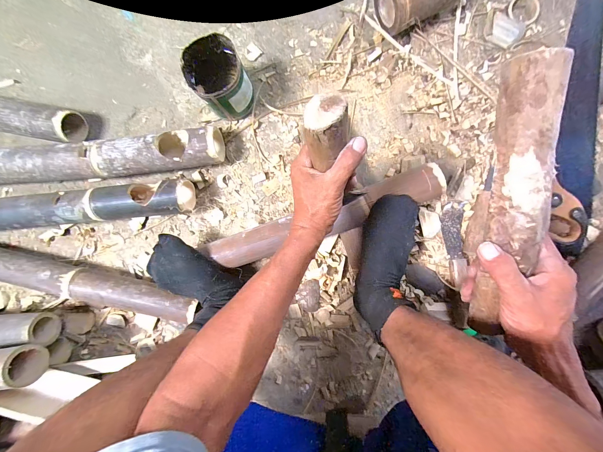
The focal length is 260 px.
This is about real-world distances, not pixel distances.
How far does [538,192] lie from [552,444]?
19.9 centimetres

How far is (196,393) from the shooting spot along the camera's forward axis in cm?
23.6

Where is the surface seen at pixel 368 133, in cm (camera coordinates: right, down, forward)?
(13.5, -18.6, 53.0)

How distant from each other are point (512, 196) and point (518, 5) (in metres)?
0.495

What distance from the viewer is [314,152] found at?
28.4 cm

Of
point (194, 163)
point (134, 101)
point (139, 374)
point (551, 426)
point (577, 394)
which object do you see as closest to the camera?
point (551, 426)

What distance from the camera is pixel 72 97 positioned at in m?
0.571

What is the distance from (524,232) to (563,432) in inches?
6.52

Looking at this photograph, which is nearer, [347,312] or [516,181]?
[516,181]

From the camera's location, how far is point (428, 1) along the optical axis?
1.487 ft

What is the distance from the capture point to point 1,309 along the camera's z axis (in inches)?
24.32

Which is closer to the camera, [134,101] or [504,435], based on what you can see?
[504,435]

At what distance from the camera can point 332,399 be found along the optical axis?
549 millimetres

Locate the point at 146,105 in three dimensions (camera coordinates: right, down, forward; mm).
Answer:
(-331, -258, 563)

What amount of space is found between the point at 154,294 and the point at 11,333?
30.6 centimetres

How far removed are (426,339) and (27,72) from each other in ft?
3.020

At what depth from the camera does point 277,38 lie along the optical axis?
53.6 centimetres

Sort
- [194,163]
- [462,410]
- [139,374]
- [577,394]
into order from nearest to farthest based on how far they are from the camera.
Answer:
[462,410]
[577,394]
[139,374]
[194,163]

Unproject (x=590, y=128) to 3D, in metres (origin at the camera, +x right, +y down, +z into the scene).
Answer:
(0.502, -0.169, 0.457)

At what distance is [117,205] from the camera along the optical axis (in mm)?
487

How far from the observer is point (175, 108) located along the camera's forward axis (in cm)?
55.8

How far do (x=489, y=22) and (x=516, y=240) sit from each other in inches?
19.40

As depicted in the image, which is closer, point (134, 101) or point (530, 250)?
point (530, 250)
